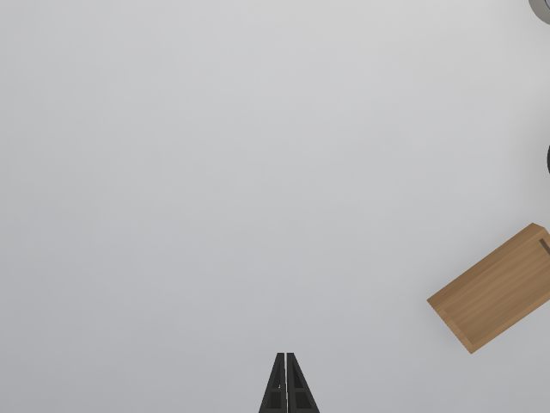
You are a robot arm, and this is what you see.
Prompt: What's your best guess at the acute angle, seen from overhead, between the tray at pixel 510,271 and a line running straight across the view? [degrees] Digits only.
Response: 40

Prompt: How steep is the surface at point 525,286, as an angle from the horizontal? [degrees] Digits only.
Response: 0

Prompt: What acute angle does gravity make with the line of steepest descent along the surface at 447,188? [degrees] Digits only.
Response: 90

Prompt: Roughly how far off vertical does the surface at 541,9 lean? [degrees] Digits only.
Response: 0

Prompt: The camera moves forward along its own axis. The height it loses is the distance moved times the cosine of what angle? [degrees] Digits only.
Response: 13

